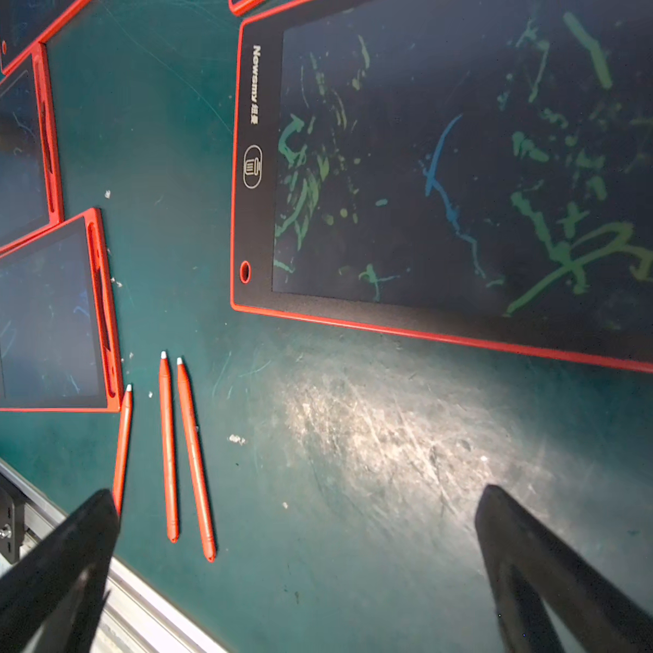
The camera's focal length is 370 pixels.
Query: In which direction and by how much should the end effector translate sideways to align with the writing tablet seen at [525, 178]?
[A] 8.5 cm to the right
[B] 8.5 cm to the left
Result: A
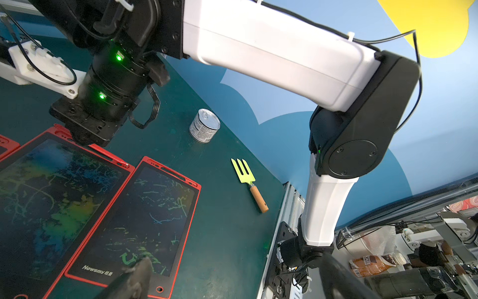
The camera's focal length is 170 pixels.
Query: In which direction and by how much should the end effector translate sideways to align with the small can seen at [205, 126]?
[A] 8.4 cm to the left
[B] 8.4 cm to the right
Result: A
